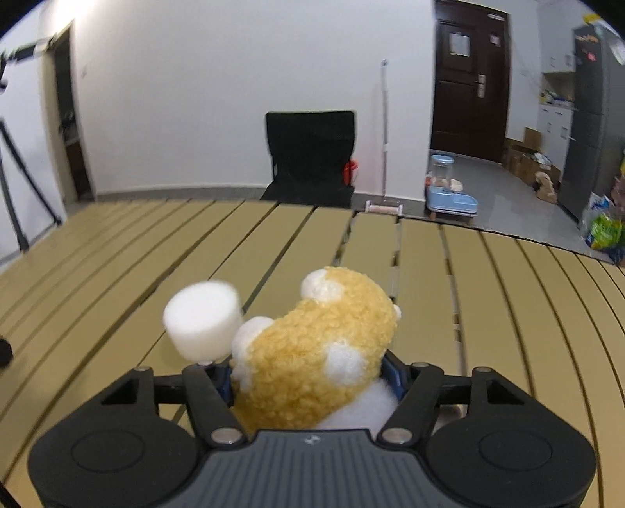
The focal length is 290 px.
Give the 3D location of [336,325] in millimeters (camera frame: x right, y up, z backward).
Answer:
(9, -16, -109)

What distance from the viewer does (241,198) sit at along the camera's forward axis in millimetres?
1797

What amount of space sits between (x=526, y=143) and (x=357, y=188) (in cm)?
294.4

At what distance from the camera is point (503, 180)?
240.6 cm

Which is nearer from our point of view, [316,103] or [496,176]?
[316,103]

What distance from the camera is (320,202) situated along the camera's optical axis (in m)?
1.005

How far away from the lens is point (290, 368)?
97 millimetres

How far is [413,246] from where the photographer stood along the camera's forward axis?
325 millimetres

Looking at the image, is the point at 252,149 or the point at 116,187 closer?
the point at 252,149

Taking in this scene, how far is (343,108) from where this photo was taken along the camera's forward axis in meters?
1.309

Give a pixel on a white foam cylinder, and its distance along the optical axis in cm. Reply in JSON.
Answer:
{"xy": [203, 319], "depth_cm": 19.1}

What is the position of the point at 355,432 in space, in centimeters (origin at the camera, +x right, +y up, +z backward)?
(0.9, -3.3, -5.8)

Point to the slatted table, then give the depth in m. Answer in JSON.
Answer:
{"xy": [500, 313], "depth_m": 0.230}

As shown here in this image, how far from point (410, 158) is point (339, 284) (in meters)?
1.492

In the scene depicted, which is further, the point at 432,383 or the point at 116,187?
the point at 116,187

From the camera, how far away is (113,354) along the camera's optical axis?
0.202m

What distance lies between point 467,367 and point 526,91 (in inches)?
160.16

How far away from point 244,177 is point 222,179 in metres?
0.176

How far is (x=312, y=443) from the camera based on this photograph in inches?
2.13
